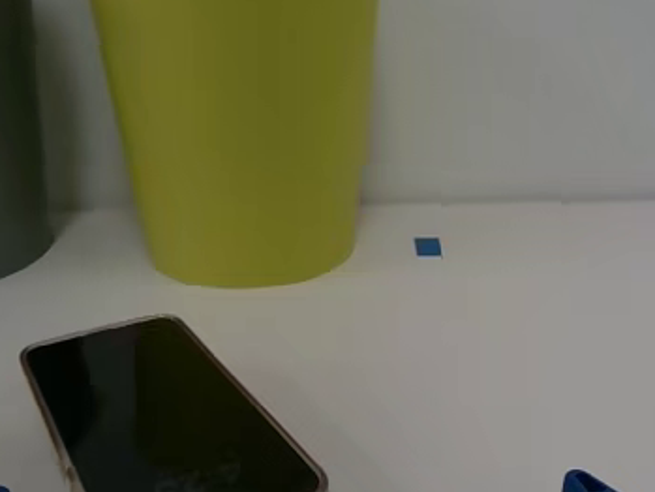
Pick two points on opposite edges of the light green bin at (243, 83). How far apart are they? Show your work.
Physical size ≈ 16.7 cm
Opposite edges: (113, 97), (368, 97)
Size in pixels = 368 - 113 = 255 px
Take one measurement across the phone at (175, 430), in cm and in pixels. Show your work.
Physical size ≈ 7.8 cm
Opposite edges: (64, 474), (253, 400)
Size in pixels = √((253 - 64)² + (474 - 400)²) = 203 px
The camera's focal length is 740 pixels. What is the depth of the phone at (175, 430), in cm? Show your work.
Distance from the camera = focal length · physical size / size in pixels = 740 · 7.8 / 203 = 28.4 cm
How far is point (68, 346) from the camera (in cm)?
34.9
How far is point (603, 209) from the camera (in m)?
0.62
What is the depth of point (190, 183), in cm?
46.7
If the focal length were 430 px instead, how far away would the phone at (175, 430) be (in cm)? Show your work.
Distance from the camera = focal length · physical size / size in pixels = 430 · 7.8 / 203 = 16.5 cm
